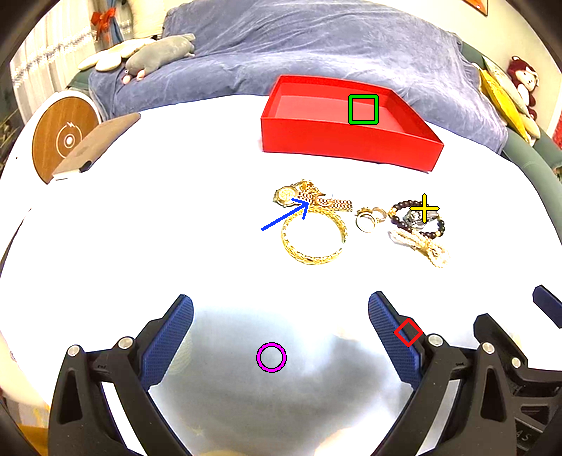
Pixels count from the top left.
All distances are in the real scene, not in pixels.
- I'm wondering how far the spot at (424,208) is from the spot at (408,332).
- About 6.4 inches.
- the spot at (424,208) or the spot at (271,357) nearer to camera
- The spot at (271,357).
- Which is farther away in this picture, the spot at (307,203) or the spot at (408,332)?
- The spot at (307,203).
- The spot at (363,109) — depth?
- About 14.3 inches.
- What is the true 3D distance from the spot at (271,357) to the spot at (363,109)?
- About 17.4 inches.
